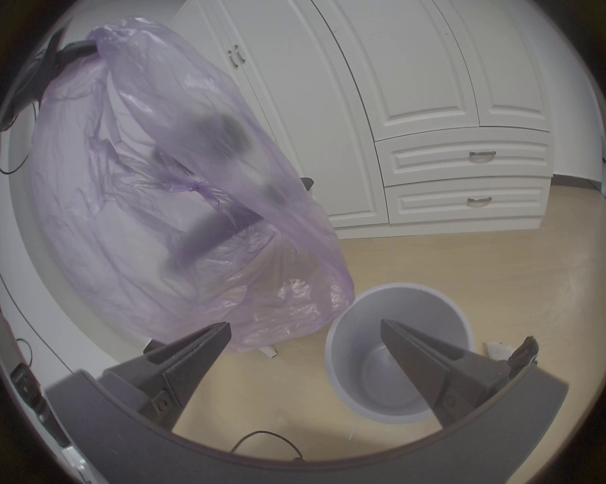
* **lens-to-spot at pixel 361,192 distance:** 66 cm
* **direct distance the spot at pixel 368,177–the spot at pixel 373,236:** 31 cm
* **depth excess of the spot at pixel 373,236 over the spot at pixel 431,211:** 23 cm
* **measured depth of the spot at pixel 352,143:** 55 cm
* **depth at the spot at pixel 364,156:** 57 cm
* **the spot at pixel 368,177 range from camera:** 61 cm
